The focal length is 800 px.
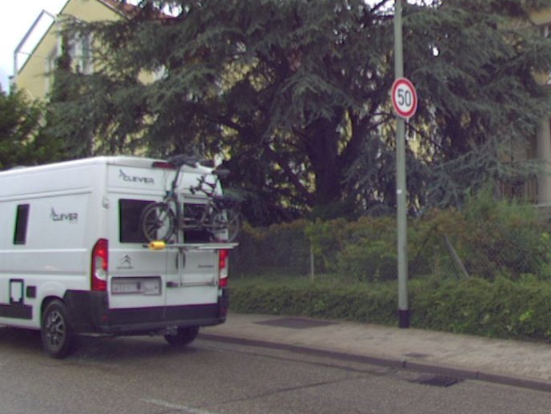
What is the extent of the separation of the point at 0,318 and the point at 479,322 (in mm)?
6598

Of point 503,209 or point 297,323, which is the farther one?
point 297,323

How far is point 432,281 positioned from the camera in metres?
13.5

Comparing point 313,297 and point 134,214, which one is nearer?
point 134,214

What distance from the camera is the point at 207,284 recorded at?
969cm

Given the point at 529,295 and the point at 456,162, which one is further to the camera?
the point at 456,162

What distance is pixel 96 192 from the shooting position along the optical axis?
9.88 m

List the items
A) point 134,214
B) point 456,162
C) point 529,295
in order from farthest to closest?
point 456,162
point 529,295
point 134,214

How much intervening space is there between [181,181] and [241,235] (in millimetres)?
1483

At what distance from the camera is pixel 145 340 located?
9.14 meters

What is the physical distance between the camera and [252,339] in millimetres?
11544

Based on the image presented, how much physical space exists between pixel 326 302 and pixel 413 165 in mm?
4592

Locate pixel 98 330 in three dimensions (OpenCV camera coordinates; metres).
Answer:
(-2.02, 1.39, 9.59)

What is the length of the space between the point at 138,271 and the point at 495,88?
38.7 ft

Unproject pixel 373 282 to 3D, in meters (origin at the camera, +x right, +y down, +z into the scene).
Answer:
(1.79, 1.32, 14.40)

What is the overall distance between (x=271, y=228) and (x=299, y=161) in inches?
502

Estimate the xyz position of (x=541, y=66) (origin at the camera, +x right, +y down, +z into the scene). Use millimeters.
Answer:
(6349, -3250, 18482)

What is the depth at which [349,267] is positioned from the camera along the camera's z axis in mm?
14337

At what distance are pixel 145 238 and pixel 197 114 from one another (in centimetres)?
1042

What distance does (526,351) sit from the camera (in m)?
9.80

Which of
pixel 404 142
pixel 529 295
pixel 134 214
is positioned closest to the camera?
pixel 134 214

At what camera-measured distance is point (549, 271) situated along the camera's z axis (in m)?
11.8

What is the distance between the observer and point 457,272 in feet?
45.4
